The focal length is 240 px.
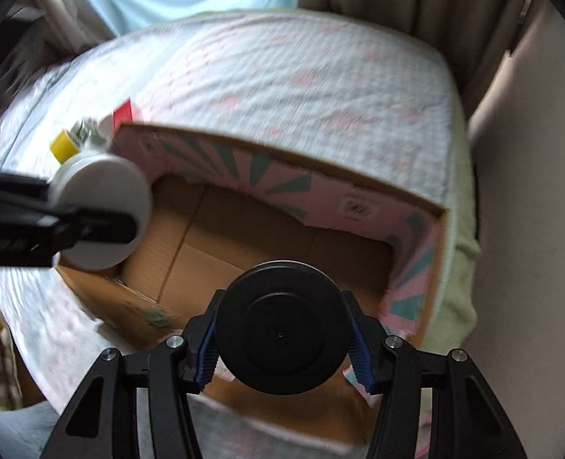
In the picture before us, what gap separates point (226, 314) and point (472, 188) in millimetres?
356

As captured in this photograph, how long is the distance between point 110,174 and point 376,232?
0.201 metres

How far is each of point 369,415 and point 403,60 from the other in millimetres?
504

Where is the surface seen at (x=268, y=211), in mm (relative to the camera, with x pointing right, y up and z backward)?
(-14, 18, -239)

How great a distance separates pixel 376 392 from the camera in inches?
2.46

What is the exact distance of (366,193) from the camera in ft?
0.494

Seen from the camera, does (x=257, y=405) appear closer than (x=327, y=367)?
No

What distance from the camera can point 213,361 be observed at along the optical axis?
83 mm

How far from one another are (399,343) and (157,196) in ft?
0.925

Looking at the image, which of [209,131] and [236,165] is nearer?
[209,131]

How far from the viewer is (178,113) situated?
0.306 metres

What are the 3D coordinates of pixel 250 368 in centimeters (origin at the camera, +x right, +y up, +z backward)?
(-1.3, -5.6, -8.3)

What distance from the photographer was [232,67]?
325 mm

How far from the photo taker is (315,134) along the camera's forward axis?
26.9cm

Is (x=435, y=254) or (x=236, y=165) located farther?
(x=236, y=165)

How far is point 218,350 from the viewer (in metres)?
0.085

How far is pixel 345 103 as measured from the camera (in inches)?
11.03
